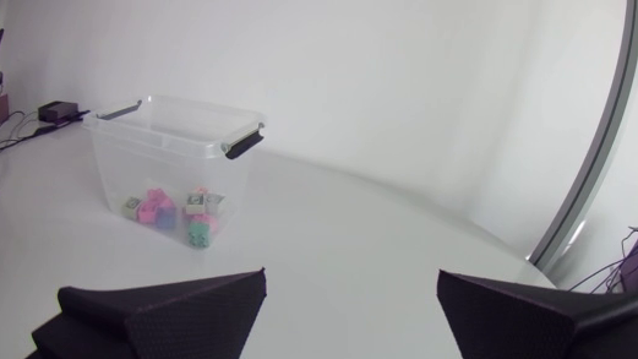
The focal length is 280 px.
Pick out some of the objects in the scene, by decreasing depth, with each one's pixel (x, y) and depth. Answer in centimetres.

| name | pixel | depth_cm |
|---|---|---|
| teal toy block | [198, 232] | 35.3 |
| pink toy block | [147, 212] | 34.5 |
| blue toy block | [165, 217] | 34.2 |
| clear plastic box | [178, 168] | 28.7 |

